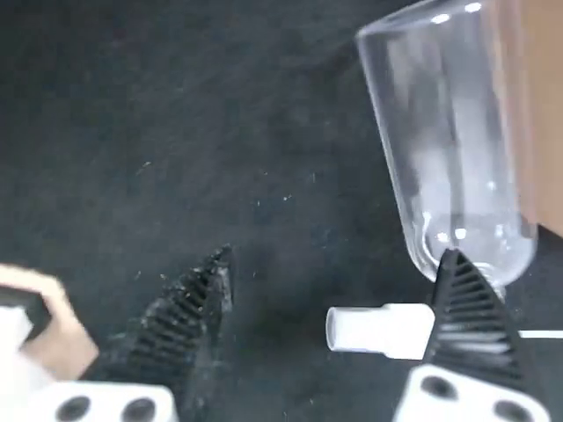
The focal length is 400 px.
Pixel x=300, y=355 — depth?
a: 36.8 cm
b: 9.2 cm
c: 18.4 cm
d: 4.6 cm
c: 18.4 cm
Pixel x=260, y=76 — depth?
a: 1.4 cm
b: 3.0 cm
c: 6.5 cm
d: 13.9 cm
d: 13.9 cm
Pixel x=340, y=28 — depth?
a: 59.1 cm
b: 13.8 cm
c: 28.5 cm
b: 13.8 cm
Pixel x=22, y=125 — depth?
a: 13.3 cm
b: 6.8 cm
a: 13.3 cm
